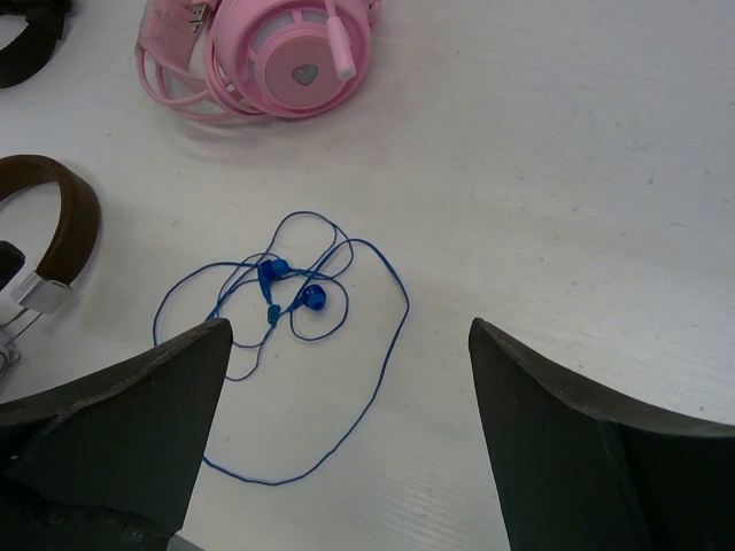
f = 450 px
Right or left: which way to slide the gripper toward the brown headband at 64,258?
The brown headband at 64,258? left.

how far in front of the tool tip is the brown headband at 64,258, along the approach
155 millimeters from the fingertips.

